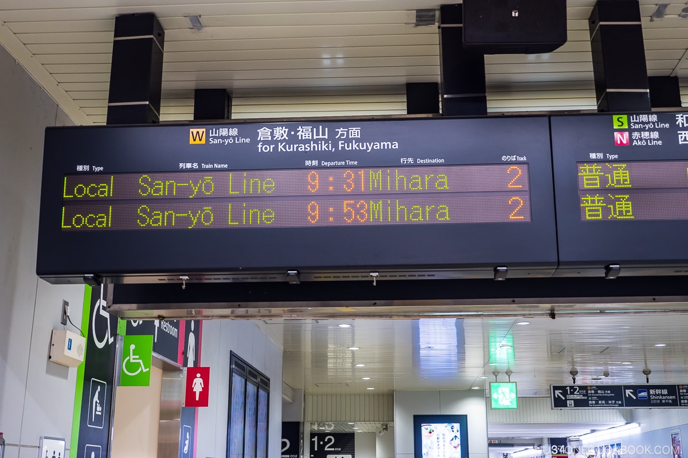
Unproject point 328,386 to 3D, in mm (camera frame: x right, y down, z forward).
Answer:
(-334, 3470, 15789)

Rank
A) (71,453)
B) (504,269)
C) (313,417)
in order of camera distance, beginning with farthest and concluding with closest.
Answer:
(313,417), (71,453), (504,269)

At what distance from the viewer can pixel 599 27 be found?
3.18 metres

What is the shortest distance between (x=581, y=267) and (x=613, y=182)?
374 millimetres

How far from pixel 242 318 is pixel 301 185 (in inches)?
34.9

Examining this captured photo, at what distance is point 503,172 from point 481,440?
13385 mm

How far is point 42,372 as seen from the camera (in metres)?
3.70

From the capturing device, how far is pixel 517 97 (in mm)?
4109

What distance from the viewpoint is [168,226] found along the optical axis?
9.39ft

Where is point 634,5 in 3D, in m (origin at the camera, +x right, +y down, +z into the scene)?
(1.29, -0.99, 3.18)

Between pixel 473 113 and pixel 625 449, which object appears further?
pixel 625 449

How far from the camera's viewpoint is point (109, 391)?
15.7ft

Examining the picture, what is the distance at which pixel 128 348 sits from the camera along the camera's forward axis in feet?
16.3

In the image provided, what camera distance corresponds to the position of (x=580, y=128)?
2.92 meters

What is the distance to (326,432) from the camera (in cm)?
2039

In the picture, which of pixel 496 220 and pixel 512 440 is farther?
pixel 512 440

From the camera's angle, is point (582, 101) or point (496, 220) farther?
point (582, 101)

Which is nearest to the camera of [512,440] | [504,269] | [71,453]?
[504,269]

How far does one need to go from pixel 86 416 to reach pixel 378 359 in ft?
26.1

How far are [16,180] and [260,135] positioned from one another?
4.54ft

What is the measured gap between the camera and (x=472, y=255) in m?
2.79

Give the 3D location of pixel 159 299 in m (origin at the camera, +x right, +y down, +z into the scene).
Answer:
(-0.86, 0.33, 3.37)

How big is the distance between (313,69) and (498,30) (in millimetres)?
1160
